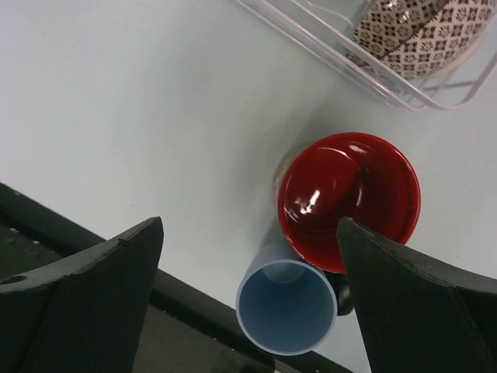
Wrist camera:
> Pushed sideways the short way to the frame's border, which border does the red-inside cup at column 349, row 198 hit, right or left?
right
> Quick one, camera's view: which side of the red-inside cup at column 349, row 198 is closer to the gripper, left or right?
left
